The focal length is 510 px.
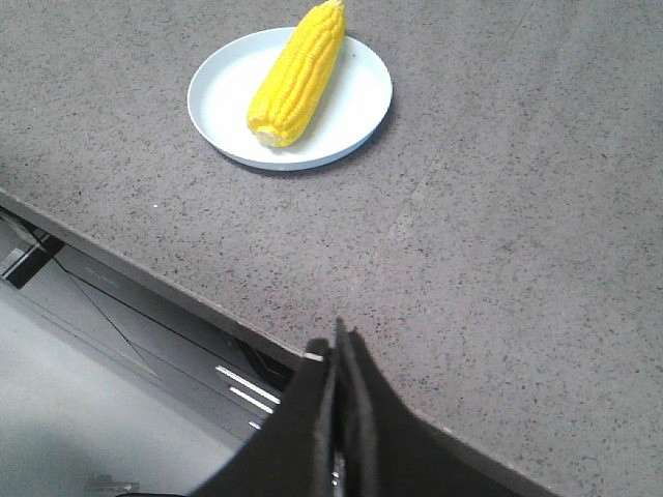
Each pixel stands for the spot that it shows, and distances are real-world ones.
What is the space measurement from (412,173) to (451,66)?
14.7cm

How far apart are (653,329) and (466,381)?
0.436 feet

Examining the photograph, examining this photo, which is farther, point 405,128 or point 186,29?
point 186,29

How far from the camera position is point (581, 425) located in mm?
310

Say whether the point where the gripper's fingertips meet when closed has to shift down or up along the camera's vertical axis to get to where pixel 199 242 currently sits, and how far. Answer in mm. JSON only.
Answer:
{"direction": "up", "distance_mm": 27}

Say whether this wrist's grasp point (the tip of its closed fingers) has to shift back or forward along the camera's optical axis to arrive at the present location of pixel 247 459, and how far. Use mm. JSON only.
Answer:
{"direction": "back", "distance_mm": 47}

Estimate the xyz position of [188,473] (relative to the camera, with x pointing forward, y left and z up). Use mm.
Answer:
(1063, 290, -490)

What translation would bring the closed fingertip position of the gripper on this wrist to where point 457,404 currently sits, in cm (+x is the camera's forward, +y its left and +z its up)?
(20.2, -7.7, -7.3)

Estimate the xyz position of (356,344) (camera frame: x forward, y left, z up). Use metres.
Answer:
(0.108, -0.006, -0.023)

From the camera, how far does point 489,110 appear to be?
469 millimetres

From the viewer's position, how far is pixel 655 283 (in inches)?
14.28

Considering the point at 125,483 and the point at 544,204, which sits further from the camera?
the point at 125,483

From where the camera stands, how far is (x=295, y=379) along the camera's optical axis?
0.093 m

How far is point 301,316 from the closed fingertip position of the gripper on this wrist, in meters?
0.242

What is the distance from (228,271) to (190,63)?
25.6 centimetres

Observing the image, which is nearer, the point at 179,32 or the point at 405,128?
the point at 405,128

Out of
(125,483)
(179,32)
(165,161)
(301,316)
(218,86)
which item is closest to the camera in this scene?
(301,316)

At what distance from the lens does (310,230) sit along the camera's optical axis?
0.398 metres

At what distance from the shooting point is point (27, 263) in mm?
611

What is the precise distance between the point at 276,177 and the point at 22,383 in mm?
1073

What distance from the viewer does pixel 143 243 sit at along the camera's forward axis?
39.5 centimetres

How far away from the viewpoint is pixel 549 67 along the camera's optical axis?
501 mm

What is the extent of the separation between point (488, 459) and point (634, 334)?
0.133m

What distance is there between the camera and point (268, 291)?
1.207ft

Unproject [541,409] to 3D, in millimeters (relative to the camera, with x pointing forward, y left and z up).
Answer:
(316, -131, -106)

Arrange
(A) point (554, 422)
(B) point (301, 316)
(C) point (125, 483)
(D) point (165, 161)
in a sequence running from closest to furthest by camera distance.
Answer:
(A) point (554, 422), (B) point (301, 316), (D) point (165, 161), (C) point (125, 483)

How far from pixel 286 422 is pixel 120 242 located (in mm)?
353
